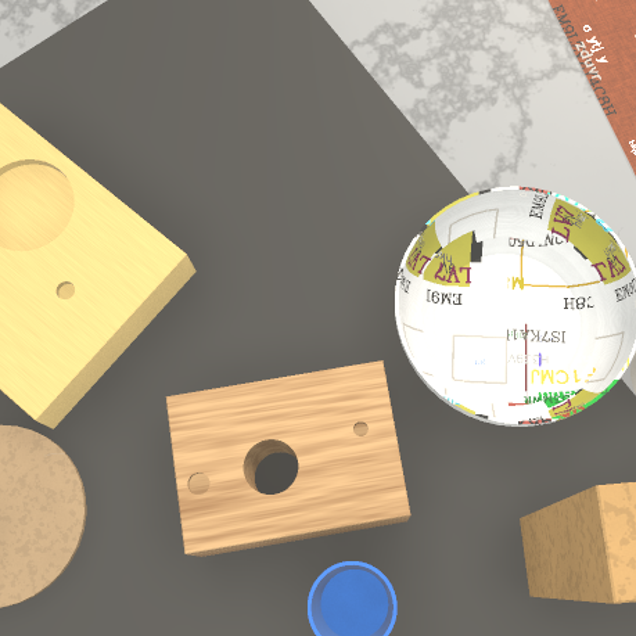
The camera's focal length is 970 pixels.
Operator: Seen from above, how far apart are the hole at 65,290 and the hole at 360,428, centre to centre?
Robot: roughly 17 centimeters
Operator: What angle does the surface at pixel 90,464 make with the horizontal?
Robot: roughly 0 degrees
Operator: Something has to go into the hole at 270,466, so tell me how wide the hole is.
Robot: roughly 3 centimeters
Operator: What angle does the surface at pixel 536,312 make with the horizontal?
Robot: roughly 0 degrees
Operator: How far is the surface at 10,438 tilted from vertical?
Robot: roughly 90 degrees
